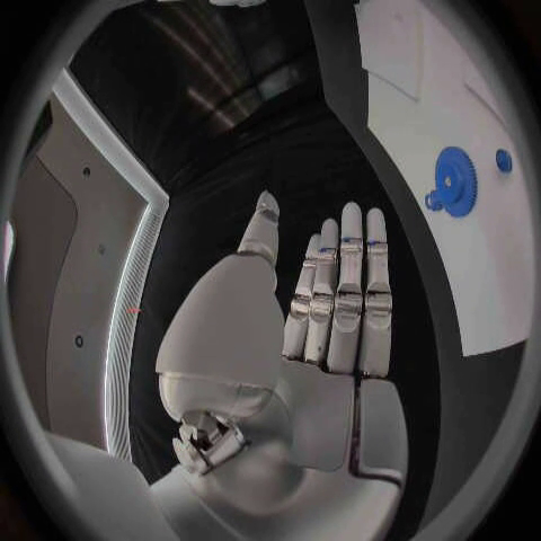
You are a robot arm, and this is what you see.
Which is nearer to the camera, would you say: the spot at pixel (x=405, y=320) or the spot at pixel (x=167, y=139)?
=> spot at pixel (x=405, y=320)
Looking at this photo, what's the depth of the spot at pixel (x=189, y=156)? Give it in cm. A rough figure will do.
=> 116
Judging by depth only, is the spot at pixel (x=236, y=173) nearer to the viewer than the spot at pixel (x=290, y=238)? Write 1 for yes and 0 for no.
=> 0
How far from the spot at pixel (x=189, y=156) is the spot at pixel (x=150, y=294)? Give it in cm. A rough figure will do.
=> 108
